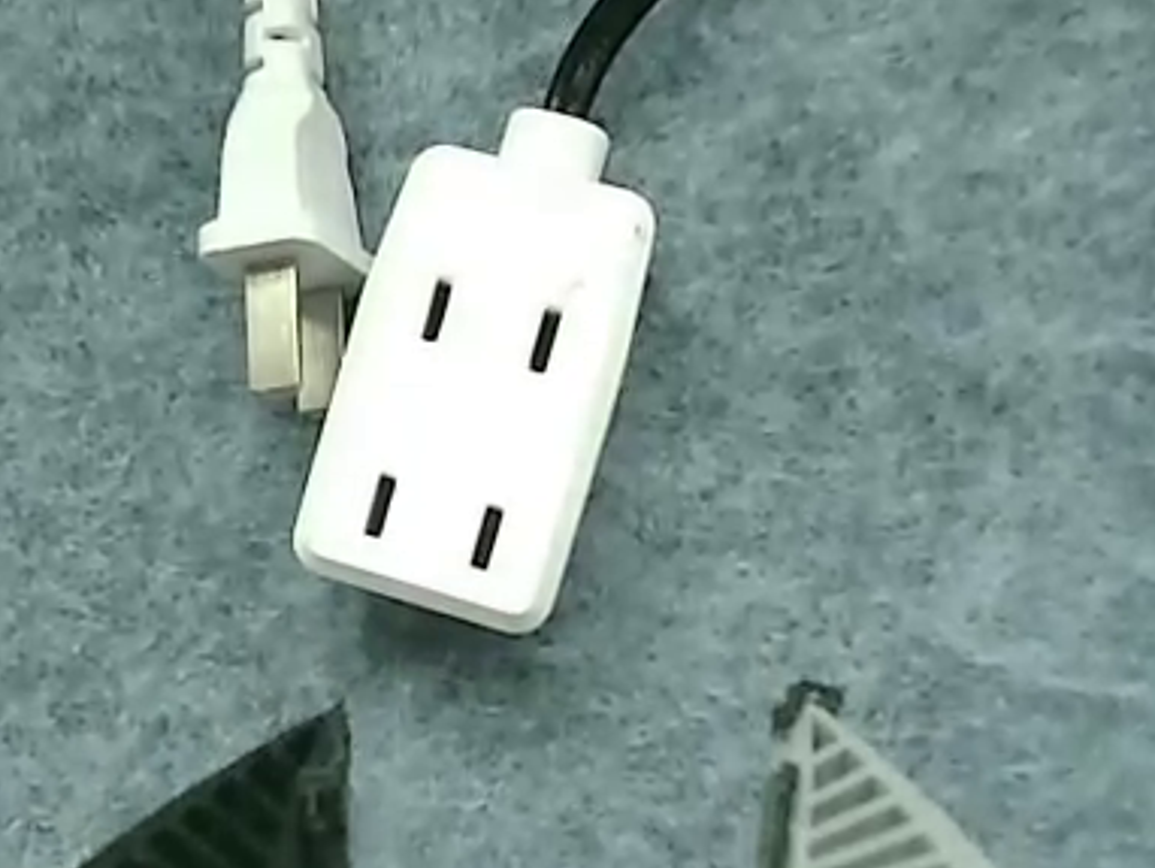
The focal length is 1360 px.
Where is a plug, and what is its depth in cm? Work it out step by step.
Position in the image: (482, 382)
Edge pixels: (413, 602), (558, 115)
Apparent size = √((558 − 413)² + (602 − 115)²) = 508 px
Real size ≈ 5.6 cm
Depth = focal length × real size / apparent size = 1360 × 5.6 / 508 = 15.0 cm
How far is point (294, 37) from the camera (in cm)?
15.7
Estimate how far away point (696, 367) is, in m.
0.160
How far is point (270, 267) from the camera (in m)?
0.150
